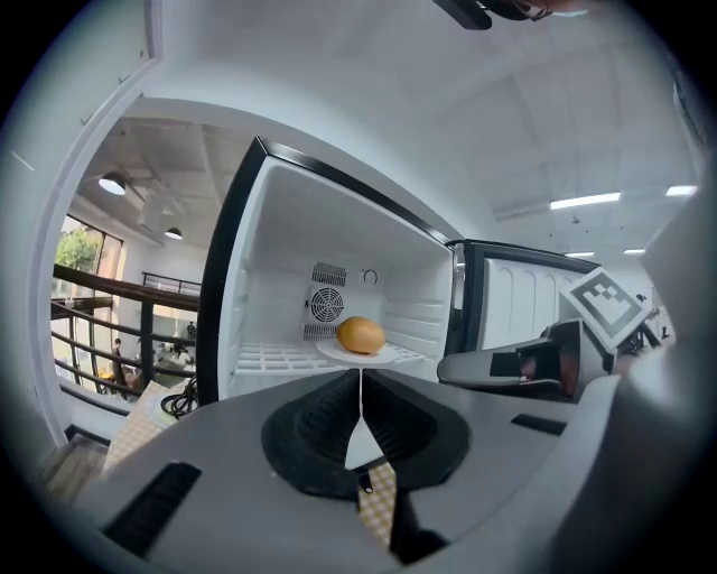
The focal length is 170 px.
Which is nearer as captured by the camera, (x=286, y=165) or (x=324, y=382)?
(x=324, y=382)

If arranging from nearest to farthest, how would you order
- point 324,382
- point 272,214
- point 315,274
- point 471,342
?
point 324,382
point 272,214
point 471,342
point 315,274

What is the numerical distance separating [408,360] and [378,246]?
0.808ft

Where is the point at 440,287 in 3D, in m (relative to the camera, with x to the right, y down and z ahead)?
(0.177, -0.001, 0.352)

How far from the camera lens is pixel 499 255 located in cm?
29.3

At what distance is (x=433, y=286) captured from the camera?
0.367 m

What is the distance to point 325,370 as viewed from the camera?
22.5 cm

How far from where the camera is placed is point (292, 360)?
235 mm

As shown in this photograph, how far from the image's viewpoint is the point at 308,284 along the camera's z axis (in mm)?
376

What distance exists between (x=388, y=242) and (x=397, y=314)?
0.202 metres

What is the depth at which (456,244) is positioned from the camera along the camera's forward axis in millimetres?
336

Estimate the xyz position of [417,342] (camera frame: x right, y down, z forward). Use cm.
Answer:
(13.3, 12.8, 37.4)

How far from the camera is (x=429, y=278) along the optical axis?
37.7cm

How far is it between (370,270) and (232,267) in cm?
37.0

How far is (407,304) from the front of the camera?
419 millimetres

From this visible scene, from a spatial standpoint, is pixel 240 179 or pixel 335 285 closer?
pixel 240 179

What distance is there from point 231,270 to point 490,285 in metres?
0.408
